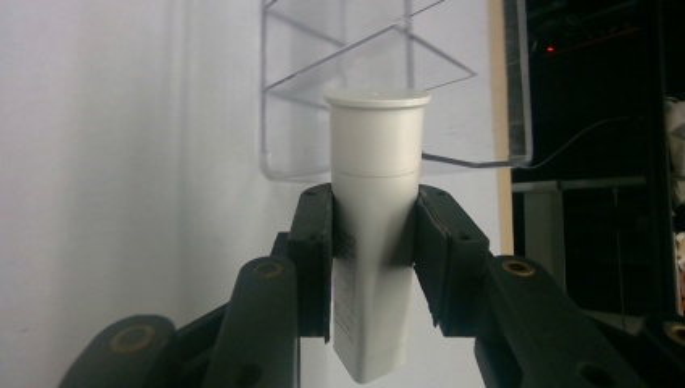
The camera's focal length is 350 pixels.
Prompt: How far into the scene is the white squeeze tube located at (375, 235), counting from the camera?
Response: It's about 9.3cm away.

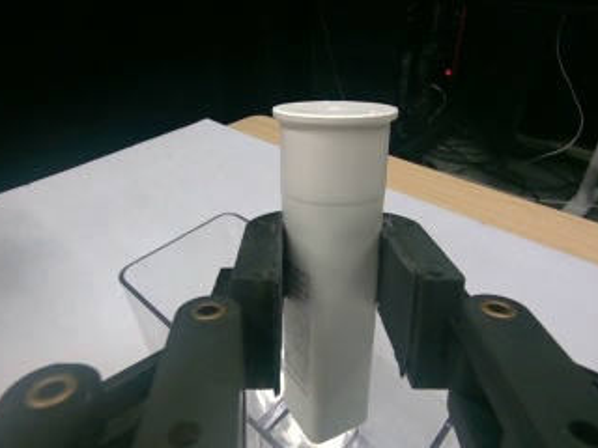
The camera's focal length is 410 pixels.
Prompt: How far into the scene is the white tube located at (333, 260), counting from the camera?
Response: It's about 9.2cm away.

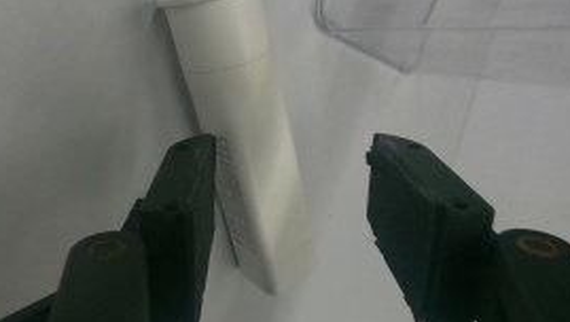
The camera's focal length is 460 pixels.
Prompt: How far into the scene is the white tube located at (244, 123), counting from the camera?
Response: It's about 11.5cm away.

